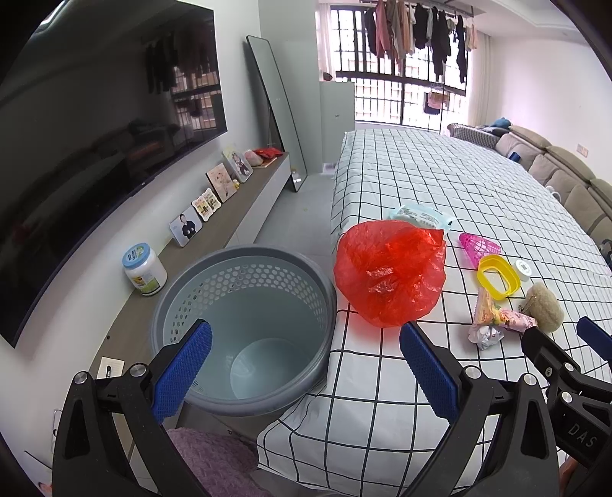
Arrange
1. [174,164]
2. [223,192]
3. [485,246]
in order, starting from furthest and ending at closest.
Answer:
1. [223,192]
2. [174,164]
3. [485,246]

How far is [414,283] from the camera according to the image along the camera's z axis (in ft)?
0.63

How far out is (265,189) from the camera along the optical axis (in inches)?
53.70

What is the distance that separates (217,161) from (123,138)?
2.552 feet

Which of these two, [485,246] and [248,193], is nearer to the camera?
[485,246]

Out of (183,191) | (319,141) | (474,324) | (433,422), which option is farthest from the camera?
(319,141)

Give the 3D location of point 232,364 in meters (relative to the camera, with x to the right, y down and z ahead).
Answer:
(-0.160, 0.236, 0.455)

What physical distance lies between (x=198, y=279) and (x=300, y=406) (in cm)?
25.8

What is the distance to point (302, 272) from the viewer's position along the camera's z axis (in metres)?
0.36

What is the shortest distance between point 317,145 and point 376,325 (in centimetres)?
232.9

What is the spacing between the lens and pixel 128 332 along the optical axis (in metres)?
0.60

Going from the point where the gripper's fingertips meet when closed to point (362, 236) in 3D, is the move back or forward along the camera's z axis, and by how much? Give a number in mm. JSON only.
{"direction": "forward", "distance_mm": 86}

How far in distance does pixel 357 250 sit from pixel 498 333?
179 millimetres

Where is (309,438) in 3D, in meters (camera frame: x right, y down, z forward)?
(0.003, 0.170, 0.169)

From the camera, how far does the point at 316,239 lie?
1.53 metres

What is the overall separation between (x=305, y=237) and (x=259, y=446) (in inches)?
55.02

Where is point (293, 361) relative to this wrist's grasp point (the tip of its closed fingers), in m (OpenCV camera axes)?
(-0.026, 0.196, 0.345)

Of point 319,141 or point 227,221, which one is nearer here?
point 227,221

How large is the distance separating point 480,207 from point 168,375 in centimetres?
57.2

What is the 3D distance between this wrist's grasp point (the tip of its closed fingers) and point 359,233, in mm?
116

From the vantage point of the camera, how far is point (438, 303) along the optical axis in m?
0.24

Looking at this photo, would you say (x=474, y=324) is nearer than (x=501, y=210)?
Yes

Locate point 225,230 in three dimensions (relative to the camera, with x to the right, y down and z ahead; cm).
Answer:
(-36.1, -11.4, 100.8)

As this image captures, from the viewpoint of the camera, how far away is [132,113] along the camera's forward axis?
53.6 cm

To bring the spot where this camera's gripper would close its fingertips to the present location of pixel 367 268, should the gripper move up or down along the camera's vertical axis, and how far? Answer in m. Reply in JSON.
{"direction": "up", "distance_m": 0.023}

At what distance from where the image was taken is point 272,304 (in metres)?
0.45

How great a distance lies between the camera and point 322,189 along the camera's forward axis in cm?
209.9
